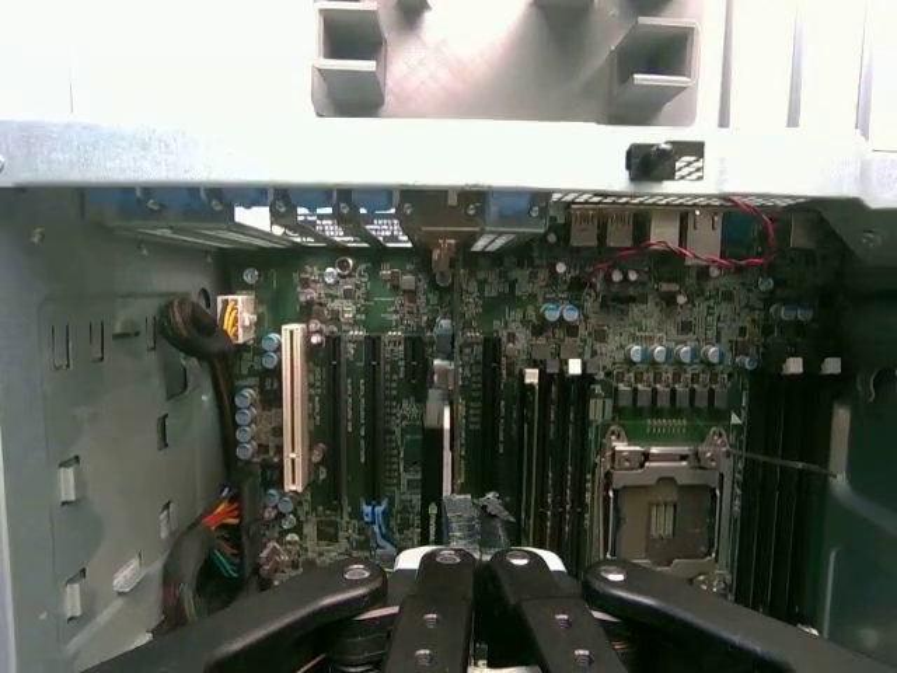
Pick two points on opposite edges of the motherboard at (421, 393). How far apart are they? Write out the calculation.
Real size ≈ 27.4 cm
Edges: (238, 388), (749, 403)
Apparent size = √((749 − 238)² + (403 − 388)²) = 511 px
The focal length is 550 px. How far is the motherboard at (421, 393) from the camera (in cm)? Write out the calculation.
Distance = focal length × real size / apparent size = 550 × 27.4 / 511 = 29.5 cm
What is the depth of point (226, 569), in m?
0.267
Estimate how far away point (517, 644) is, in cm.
8.6
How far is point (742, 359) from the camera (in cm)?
29.1
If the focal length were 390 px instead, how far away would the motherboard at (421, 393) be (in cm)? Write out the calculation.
Distance = focal length × real size / apparent size = 390 × 27.4 / 511 = 20.9 cm
